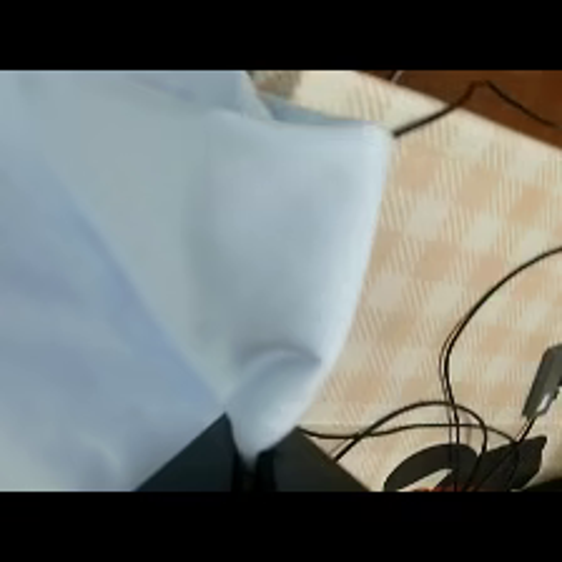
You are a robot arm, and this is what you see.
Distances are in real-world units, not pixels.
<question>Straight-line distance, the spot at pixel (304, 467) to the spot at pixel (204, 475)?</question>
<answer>2.5 centimeters</answer>
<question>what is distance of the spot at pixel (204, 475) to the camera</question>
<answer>13.9 centimeters</answer>
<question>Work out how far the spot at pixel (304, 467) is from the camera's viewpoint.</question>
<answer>14.3 centimeters</answer>
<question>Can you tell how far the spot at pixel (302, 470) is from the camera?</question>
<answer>14.1 centimeters</answer>
